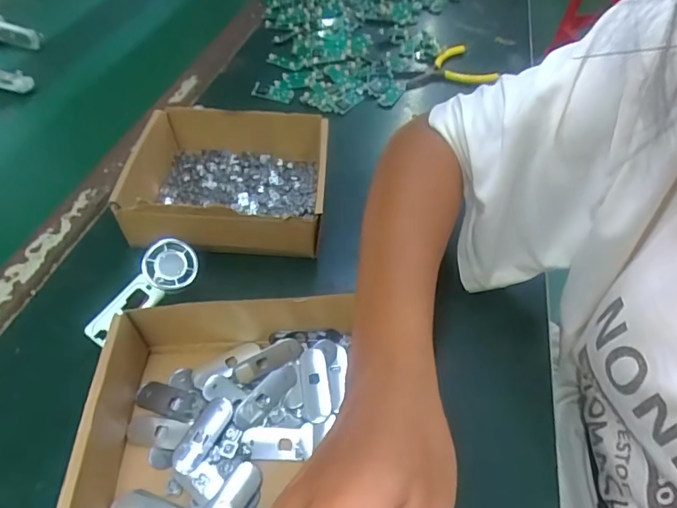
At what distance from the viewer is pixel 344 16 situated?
0.698 metres

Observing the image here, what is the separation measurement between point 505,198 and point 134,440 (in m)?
0.287

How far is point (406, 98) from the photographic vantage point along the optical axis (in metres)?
0.591

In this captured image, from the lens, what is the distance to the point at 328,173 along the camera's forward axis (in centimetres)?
47.1

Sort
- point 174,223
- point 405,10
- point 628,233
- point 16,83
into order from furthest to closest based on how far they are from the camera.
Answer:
point 405,10, point 16,83, point 174,223, point 628,233

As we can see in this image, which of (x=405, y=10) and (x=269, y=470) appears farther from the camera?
(x=405, y=10)

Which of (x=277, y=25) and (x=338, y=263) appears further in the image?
(x=277, y=25)

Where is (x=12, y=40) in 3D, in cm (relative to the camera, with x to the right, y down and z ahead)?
(-43.8, -28.7, 64.8)

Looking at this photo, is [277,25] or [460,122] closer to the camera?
[460,122]

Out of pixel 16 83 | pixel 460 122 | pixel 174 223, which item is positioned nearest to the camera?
pixel 460 122

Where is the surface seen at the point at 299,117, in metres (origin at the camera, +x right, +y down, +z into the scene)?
(-0.037, -0.130, 0.457)

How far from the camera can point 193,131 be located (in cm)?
47.1

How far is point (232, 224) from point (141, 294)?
84 mm

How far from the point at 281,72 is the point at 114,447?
1.565ft

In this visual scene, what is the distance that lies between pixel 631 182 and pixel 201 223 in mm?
291

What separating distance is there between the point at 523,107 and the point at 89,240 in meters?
0.354

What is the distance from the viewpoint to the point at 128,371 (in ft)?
1.020

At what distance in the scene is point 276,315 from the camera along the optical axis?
331 millimetres

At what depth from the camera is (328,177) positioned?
46.8 centimetres

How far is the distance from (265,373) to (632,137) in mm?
263

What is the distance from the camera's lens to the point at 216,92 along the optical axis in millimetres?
580

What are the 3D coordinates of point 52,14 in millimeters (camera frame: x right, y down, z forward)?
(-549, -459, 922)

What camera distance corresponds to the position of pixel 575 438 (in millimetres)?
385
